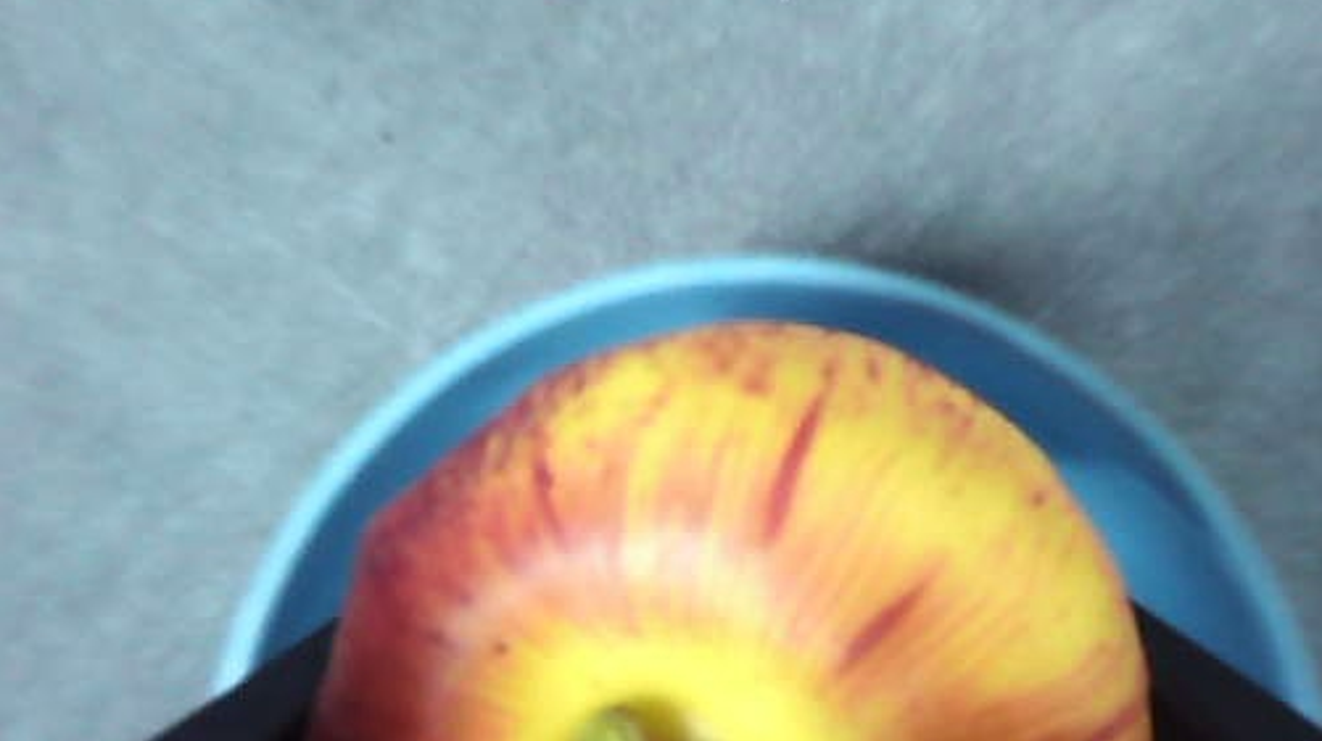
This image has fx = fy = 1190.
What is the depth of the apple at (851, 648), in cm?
8.7
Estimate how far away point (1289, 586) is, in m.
0.181
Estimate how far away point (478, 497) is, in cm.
8.4
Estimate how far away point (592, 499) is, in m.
0.081
